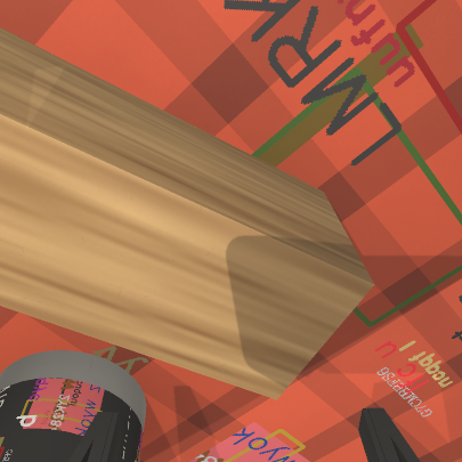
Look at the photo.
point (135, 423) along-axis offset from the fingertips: 4 centimetres.
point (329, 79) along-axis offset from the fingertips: 6 centimetres.
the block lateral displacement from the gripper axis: Left by 3 centimetres.
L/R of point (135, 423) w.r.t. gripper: Left.
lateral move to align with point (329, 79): Right by 3 centimetres.
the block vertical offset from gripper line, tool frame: Up by 7 centimetres.
